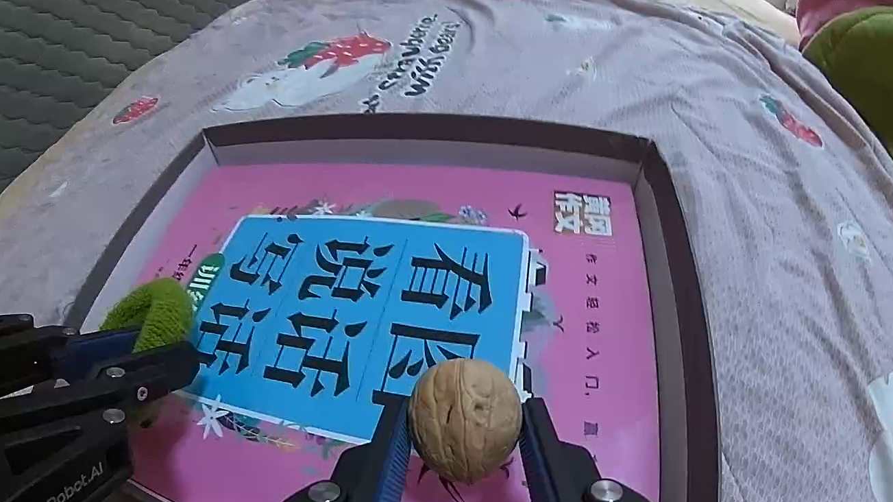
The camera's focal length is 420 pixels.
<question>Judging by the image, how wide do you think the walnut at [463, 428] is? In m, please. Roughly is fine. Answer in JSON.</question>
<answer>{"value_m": 0.03}</answer>
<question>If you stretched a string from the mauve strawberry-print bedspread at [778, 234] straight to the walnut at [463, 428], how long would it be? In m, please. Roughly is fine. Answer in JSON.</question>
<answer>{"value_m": 0.23}</answer>
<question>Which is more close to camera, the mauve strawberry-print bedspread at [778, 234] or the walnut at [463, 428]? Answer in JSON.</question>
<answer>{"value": "walnut"}</answer>
